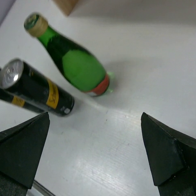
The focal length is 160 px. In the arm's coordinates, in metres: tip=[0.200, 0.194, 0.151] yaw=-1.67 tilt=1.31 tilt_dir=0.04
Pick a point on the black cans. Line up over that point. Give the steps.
Black cans: at (36, 87)
Going straight down, the gripper lands at: (137, 138)
Offset right in the image ≈ -0.128 m
Offset up in the image ≈ 0.073 m
Image right, in the arm's axes = (cos(yaw), sin(yaw)) = (cos(-1.67), sin(-1.67)) = (-0.099, -0.995)
Image up, in the arm's axes = (-sin(yaw), cos(yaw)) = (0.995, -0.099)
Move = offset right × image right + offset up × image up = -0.128 × (-0.099, -0.995) + 0.073 × (0.995, -0.099) = (0.085, 0.120) m
New position = tip + move = (0.200, 0.194) + (0.085, 0.120) = (0.285, 0.314) m
Distance to move = √(0.085² + 0.120²) = 0.147 m
Already lined up (within 0.02 m)? 0.147 ≥ 0.02, so no
